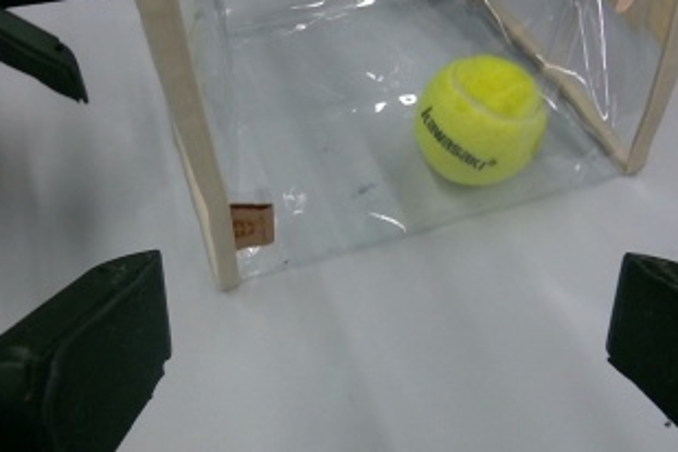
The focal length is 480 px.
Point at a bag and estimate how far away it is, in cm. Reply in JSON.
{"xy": [299, 60], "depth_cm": 33.0}
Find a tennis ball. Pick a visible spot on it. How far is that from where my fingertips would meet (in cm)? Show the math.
Where the fingertips would meet: at (385, 277), depth: about 11.2 cm
Tennis ball: at (479, 128), depth: about 22.5 cm
Ahead = object depth - fingertip depth = 22.5 - 11.2 = 11.3 cm
Right of the fingertips: about 5.4 cm
Down from the fingertips: about -6.2 cm
Distance = sqrt(ahead^2 + right^2 + down^2) = sqrt(11.3^2 + 5.4^2 + (-6.2)^2) = 14.0 cm
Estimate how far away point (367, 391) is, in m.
0.210
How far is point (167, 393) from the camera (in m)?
0.207
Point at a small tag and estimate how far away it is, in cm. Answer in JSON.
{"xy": [253, 216], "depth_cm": 19.5}
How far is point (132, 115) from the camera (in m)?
0.296
